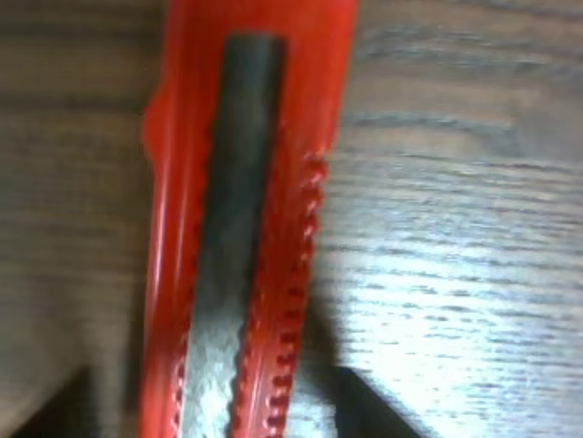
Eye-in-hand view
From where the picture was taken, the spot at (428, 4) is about 0.080 m away.
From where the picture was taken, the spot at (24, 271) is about 0.085 m away.
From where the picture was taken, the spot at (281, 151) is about 0.074 m away.
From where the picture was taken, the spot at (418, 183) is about 0.090 m away.
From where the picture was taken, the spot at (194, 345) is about 0.081 m away.
